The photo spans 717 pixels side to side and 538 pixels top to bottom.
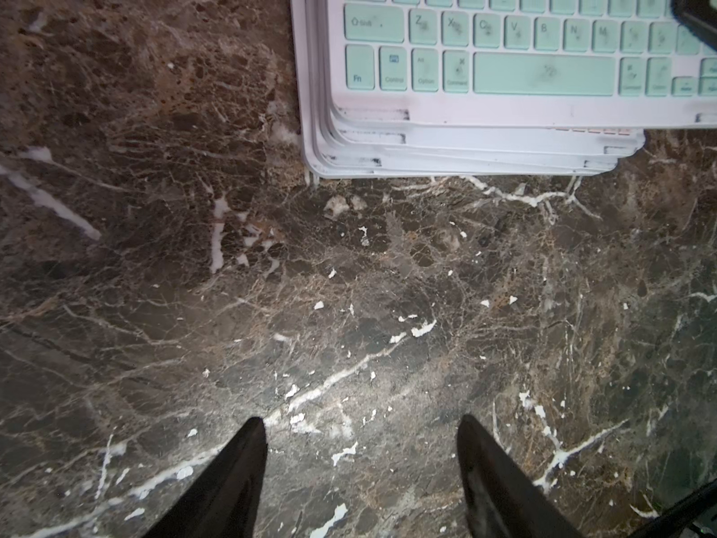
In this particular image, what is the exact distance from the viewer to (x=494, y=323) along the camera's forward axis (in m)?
0.246

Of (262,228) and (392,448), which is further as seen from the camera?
(392,448)

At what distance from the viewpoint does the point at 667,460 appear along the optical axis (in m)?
0.347

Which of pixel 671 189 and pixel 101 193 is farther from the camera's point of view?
pixel 671 189

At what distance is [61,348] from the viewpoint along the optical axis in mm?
149

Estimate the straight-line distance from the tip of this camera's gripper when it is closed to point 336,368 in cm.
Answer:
10.5

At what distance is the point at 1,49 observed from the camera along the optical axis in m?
0.134

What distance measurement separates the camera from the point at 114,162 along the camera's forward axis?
0.152m

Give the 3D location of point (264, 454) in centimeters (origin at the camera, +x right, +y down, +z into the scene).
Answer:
(-3.0, 5.5, 9.7)

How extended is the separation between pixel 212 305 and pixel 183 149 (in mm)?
81

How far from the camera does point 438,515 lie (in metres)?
0.238

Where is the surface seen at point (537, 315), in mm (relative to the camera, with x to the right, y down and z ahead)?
(154, 37, 262)

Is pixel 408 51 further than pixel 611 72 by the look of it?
No

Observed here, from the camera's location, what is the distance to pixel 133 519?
0.165 m

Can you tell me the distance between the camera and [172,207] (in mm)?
162

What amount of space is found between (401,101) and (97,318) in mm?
186

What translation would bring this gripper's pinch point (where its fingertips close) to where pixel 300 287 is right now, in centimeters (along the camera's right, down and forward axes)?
(-3.7, -3.8, 9.2)

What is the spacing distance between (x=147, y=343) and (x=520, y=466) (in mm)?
300

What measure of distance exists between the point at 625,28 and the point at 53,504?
0.401 m

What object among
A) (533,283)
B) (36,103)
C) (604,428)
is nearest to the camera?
(36,103)

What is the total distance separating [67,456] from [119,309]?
2.82 inches

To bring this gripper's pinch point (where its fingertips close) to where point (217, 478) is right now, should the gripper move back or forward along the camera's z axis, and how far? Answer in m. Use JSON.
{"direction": "back", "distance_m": 0.026}

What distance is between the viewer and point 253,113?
0.566 feet

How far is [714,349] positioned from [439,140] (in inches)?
18.29

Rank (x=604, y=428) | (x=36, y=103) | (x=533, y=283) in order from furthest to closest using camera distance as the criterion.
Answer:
(x=604, y=428) > (x=533, y=283) > (x=36, y=103)

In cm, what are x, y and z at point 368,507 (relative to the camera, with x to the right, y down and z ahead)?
(0.7, 15.6, 21.6)

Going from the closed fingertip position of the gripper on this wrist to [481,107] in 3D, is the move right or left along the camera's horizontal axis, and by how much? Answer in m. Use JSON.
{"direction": "right", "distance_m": 0.068}
